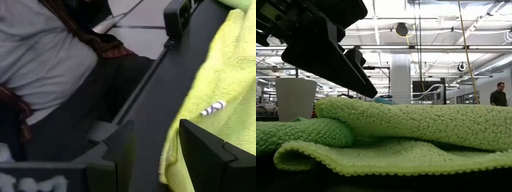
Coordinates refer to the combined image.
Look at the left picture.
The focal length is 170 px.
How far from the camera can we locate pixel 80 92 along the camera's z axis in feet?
1.935

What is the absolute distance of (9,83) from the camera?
1.839 ft

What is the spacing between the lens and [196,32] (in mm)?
286

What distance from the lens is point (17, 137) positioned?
59.1 cm

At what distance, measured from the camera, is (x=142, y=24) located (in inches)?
83.89

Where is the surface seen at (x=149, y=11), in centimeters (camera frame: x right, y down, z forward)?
(29.9, -116.1, 234.0)

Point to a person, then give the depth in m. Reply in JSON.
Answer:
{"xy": [27, 58], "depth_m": 0.552}

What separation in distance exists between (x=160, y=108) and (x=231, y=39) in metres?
0.147

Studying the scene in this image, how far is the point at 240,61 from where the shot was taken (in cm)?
19.7

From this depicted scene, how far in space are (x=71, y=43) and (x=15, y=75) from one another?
200 millimetres

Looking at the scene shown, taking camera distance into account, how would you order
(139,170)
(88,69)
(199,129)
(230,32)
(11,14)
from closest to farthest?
1. (199,129)
2. (139,170)
3. (230,32)
4. (11,14)
5. (88,69)

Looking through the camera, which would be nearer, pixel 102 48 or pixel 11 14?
pixel 11 14

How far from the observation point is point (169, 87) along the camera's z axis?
0.222 m

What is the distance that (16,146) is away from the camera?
0.580 metres

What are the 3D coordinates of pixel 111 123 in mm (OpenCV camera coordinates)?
(-19, 33, 211)

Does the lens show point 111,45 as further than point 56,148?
Yes

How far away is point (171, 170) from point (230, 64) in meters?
0.151

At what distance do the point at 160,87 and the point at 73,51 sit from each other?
473 mm
